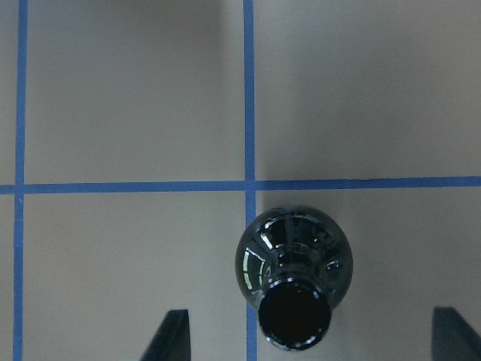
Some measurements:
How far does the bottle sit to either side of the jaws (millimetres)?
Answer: 7 left
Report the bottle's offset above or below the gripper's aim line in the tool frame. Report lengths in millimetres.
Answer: 21 up
